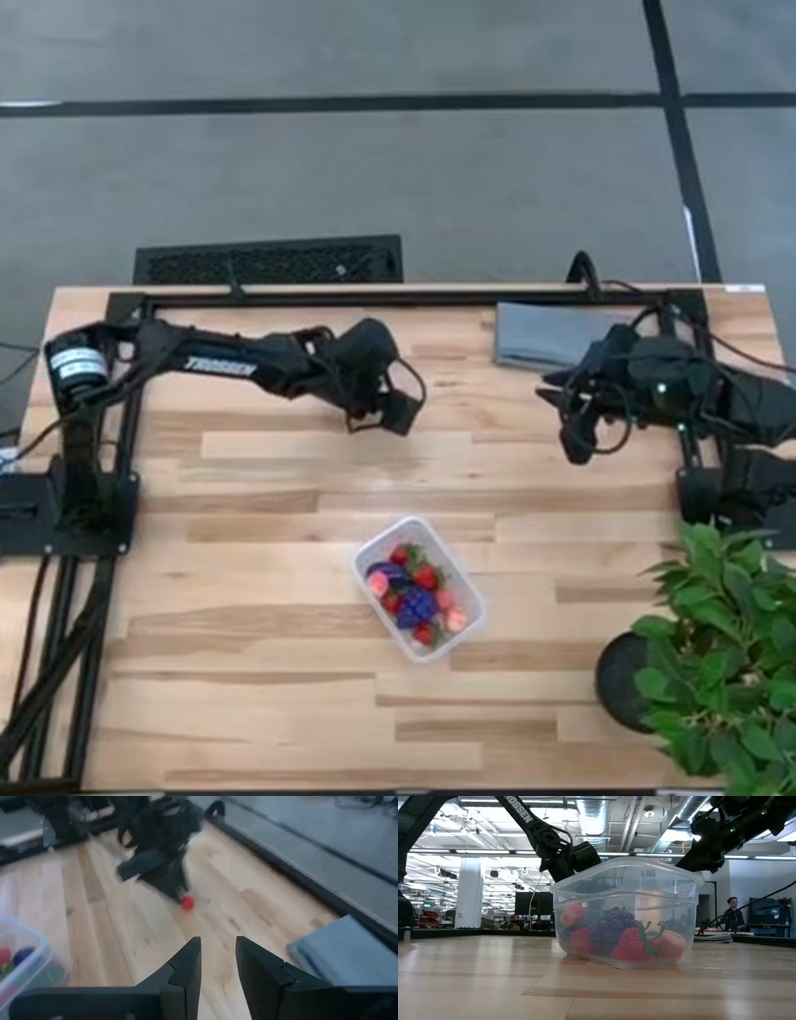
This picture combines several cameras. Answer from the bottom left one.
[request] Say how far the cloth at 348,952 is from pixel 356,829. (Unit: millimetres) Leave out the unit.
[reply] 2371
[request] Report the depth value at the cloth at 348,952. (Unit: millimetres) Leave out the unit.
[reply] 260
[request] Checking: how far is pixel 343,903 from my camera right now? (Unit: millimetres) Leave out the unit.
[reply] 319
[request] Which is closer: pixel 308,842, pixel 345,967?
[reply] pixel 345,967
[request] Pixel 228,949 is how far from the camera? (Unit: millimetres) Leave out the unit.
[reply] 304
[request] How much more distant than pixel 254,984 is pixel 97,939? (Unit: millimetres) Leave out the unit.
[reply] 263
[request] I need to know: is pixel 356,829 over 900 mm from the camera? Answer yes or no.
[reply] Yes
